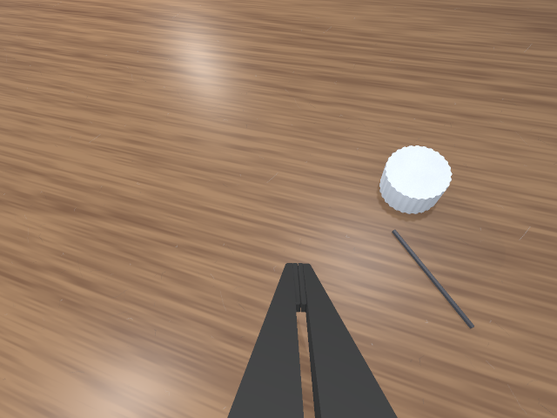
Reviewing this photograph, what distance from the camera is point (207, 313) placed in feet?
0.67

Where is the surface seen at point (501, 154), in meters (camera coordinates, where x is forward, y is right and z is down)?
(0.224, 0.163, -0.040)

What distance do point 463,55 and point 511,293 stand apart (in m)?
0.20

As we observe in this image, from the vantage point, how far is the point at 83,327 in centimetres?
21.0

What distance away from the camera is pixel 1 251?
244mm

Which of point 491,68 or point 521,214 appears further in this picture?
point 491,68

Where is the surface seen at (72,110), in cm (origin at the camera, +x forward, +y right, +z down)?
(30.2, -20.3, -9.7)

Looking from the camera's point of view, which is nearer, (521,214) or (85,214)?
(521,214)

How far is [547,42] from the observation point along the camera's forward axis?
26.3cm

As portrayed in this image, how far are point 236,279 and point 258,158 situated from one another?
0.10 metres

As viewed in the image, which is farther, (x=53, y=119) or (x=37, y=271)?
(x=53, y=119)

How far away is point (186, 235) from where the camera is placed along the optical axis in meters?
0.23

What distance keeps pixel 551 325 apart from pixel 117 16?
1.605 feet

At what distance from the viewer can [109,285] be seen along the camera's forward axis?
220 mm

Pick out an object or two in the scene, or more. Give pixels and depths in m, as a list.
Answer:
- cap (414, 178): 0.200 m

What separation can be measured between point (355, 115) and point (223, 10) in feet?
0.68

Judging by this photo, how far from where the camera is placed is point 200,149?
0.26m

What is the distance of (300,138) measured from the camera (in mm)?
253
